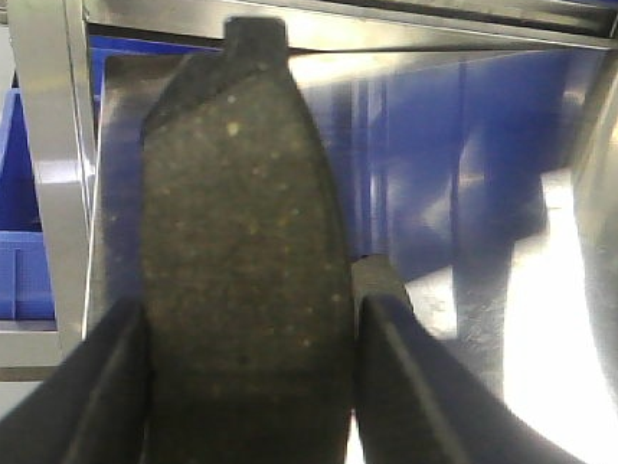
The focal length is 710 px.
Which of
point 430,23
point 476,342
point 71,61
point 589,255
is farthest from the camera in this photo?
point 430,23

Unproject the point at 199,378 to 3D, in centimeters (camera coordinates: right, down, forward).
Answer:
(-1.6, 2.2, 10.8)

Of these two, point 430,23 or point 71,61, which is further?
point 430,23

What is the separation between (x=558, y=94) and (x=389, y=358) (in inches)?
24.29

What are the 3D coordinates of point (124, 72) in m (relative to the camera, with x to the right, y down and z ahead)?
(-0.166, -0.143, 0.619)

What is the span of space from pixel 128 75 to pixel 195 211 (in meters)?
0.550

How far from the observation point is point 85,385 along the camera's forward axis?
3.48 inches

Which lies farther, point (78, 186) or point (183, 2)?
point (78, 186)

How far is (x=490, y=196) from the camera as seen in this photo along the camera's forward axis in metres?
0.533

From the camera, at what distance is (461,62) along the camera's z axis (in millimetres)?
691

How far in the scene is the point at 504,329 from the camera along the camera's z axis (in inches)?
17.26

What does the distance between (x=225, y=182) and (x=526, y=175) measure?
0.490m

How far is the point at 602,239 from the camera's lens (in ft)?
1.674

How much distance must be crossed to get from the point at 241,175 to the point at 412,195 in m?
0.430

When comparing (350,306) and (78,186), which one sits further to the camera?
(78,186)

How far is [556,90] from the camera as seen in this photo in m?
0.669

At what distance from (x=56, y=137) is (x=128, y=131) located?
0.173 m

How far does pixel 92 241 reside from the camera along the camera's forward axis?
452 millimetres

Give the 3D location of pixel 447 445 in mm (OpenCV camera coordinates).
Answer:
(15, 23, 80)

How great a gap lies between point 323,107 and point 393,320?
50.4 cm

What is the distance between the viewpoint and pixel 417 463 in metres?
0.088

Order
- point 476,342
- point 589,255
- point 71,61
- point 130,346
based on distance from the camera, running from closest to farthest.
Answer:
point 130,346
point 476,342
point 589,255
point 71,61

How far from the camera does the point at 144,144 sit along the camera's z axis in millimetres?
107
